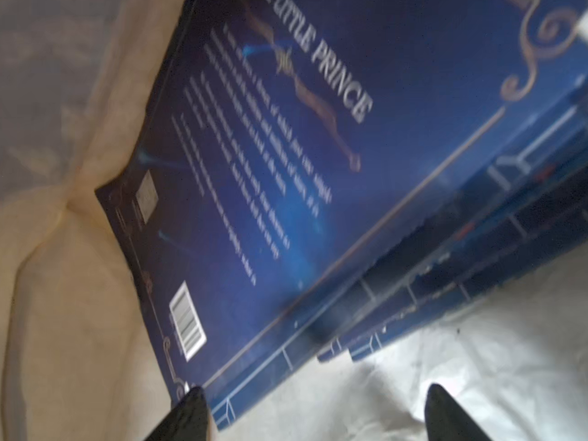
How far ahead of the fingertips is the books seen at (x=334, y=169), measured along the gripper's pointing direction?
37 millimetres more.
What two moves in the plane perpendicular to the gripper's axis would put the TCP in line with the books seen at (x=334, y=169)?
You'd move 5 millimetres to the right and 59 millimetres up.
